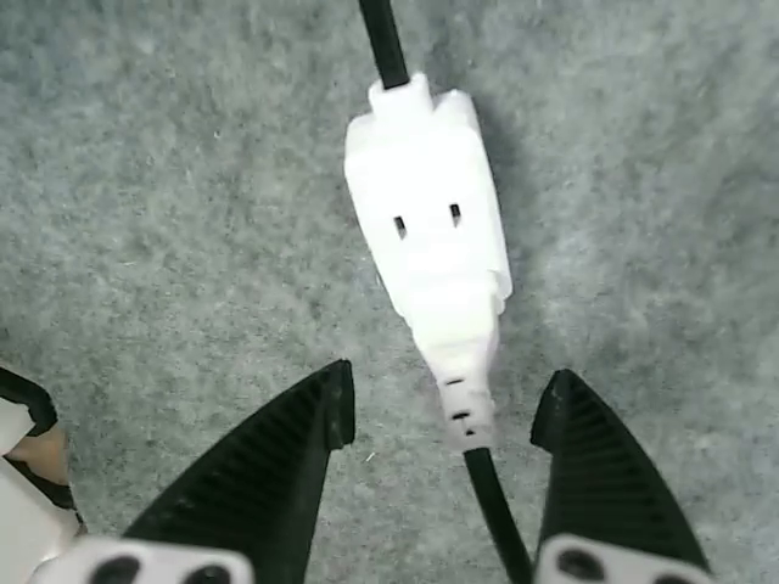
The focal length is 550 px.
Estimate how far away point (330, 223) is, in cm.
14.8
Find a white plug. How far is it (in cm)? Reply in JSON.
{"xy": [418, 167], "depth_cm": 11.3}
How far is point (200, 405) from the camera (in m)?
0.185
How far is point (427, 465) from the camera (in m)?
0.187
